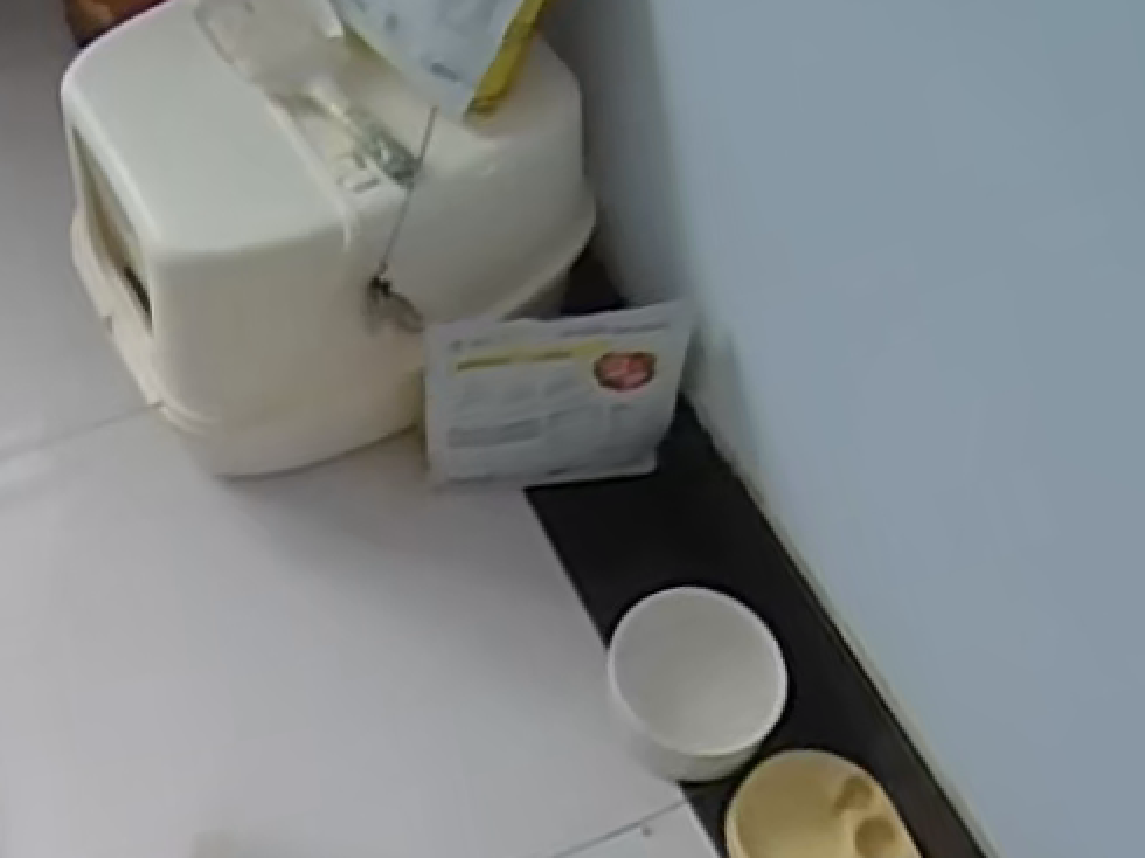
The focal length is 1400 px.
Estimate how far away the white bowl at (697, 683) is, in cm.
134.2
